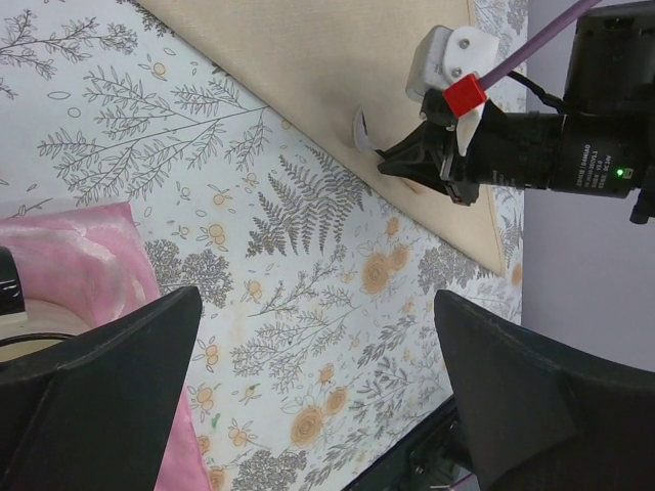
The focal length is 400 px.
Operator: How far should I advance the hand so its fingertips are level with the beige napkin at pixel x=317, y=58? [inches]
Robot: 10.5 in
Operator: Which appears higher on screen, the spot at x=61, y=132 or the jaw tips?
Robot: The spot at x=61, y=132
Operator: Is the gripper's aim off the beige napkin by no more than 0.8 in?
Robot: Nope
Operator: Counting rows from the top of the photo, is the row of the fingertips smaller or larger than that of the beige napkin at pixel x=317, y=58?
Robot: Larger
